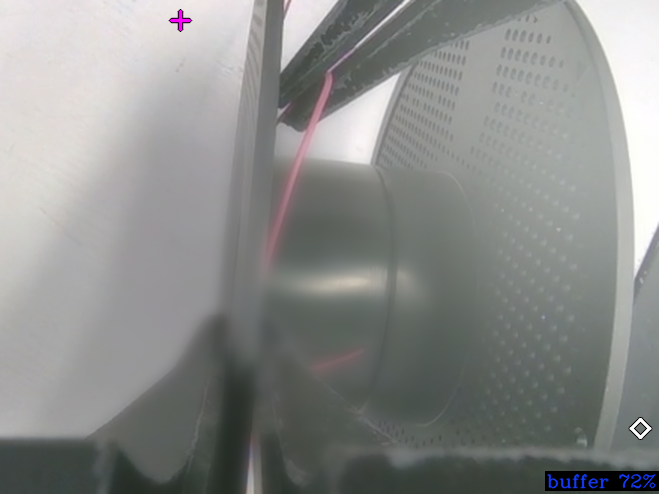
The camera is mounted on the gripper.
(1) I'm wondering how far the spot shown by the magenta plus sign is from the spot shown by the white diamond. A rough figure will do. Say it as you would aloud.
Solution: thirty-three centimetres
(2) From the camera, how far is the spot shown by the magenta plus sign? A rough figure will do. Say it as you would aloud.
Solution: thirty centimetres
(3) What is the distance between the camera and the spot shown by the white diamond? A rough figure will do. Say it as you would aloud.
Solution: thirty-eight centimetres
